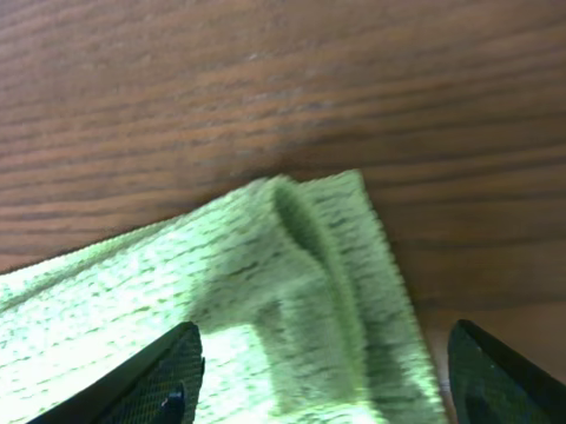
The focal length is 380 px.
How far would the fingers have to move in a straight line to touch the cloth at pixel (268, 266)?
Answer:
I'd put it at 1.1 inches.
